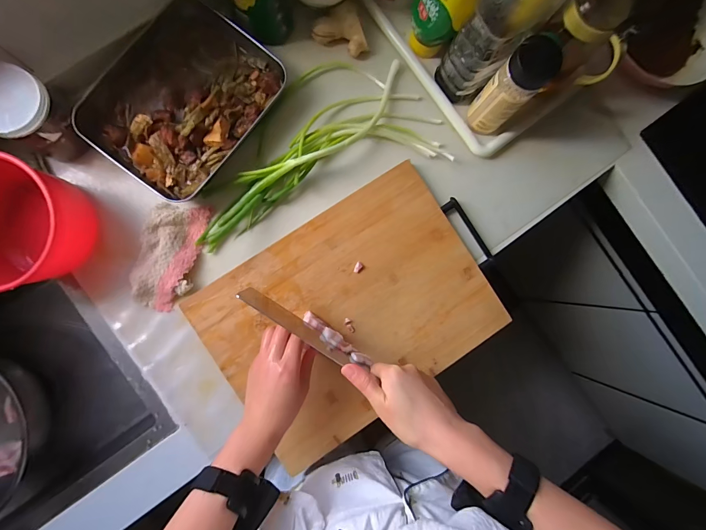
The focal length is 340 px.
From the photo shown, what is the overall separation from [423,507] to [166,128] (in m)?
0.581

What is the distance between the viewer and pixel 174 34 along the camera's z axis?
1.605 ft

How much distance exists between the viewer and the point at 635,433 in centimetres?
126.7

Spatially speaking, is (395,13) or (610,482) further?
(610,482)

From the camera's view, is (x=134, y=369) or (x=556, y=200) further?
(x=556, y=200)

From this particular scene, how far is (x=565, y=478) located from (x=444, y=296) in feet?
5.246

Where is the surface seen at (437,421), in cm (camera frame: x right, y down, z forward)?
(8.2, 15.2, 33.3)

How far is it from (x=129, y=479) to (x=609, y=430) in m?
1.717

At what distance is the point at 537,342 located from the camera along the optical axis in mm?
1485

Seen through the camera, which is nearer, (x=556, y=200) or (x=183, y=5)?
(x=183, y=5)

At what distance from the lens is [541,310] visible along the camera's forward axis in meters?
1.409

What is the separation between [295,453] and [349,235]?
0.326m

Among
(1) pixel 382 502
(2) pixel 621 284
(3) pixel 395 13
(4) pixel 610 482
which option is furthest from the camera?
(4) pixel 610 482

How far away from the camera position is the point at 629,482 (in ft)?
4.490

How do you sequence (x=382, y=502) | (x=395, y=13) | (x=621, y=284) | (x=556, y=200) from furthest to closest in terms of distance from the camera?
1. (x=621, y=284)
2. (x=556, y=200)
3. (x=395, y=13)
4. (x=382, y=502)

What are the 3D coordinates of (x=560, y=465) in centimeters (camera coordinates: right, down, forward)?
(94.6, 91.4, 155.3)

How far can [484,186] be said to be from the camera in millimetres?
551

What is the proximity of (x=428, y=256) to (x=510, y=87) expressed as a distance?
0.814ft

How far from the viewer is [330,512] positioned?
396 mm

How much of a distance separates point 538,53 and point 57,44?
0.612 metres

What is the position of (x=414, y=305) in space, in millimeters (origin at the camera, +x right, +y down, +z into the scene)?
(93, 61, 518)

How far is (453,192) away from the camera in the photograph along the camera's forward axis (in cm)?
53.8

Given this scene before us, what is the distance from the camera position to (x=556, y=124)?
56.3 centimetres
